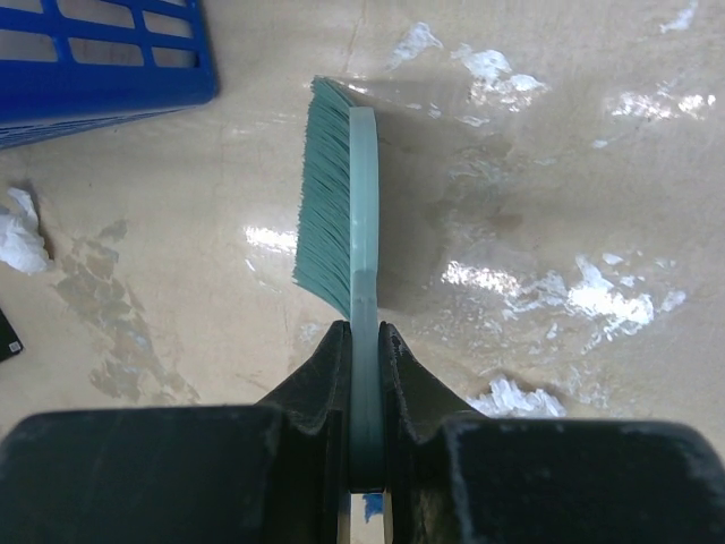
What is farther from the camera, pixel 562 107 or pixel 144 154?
pixel 144 154

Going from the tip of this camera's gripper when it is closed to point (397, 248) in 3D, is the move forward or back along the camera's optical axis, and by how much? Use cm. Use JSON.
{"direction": "forward", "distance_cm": 9.6}

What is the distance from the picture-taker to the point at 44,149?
323mm

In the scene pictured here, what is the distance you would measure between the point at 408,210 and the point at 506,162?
5.5 centimetres

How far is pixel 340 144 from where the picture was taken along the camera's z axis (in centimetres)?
22.3

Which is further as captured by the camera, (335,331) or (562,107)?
(562,107)

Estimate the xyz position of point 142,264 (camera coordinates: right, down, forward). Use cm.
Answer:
(-16.8, -1.0, 32.4)

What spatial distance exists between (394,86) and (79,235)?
272 millimetres

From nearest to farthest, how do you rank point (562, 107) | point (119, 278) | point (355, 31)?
point (562, 107) < point (355, 31) < point (119, 278)

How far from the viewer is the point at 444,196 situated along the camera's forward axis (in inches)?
8.92

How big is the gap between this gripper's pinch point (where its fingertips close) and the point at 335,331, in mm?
18

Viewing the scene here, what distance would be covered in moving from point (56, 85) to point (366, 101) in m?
0.13

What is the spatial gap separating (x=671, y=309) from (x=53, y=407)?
1.703 ft

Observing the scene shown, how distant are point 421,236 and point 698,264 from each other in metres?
0.13

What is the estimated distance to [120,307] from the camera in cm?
34.8

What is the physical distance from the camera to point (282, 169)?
0.26 metres

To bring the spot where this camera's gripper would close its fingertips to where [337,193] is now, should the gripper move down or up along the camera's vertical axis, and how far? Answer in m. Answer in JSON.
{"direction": "up", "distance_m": 0.062}

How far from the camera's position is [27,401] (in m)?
0.45

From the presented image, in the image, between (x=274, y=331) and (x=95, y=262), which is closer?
(x=274, y=331)

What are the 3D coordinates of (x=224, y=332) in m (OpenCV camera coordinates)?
(-0.104, 0.038, 0.315)

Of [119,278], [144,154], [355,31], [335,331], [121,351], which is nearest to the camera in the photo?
[335,331]

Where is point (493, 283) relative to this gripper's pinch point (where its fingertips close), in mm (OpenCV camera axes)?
(65, -15, 83)

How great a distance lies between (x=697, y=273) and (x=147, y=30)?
27.0 cm

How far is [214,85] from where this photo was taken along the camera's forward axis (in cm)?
24.6

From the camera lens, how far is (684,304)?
0.662ft

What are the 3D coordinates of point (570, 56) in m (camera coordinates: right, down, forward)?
(0.085, -0.095, 0.188)

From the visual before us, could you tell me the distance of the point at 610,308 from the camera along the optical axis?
21.5cm
